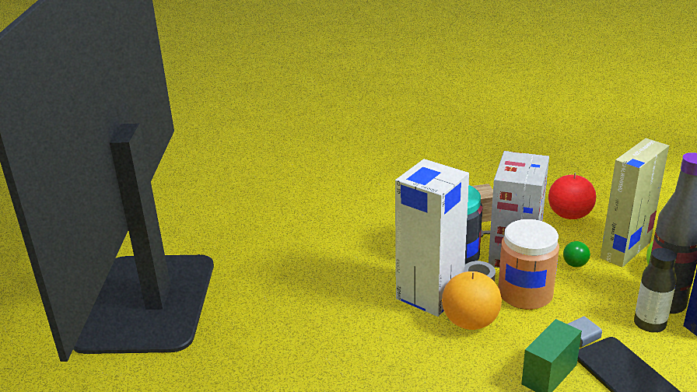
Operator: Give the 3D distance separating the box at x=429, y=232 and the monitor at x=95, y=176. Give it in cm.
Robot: Measured point to point, the box at x=429, y=232 and the monitor at x=95, y=176 are 43 centimeters apart.
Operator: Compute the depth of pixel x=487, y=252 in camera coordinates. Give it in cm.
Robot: The z-distance from the camera to pixel x=487, y=252 is 124 centimeters.
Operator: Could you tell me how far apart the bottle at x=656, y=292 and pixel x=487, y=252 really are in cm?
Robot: The estimated distance from pixel x=487, y=252 to the bottle at x=656, y=292 is 28 centimeters.
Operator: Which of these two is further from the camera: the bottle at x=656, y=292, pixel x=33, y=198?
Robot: Looking at the bottle at x=656, y=292 and pixel x=33, y=198, the one further back is the bottle at x=656, y=292.
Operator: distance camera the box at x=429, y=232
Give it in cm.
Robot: The box at x=429, y=232 sits 105 centimeters from the camera.
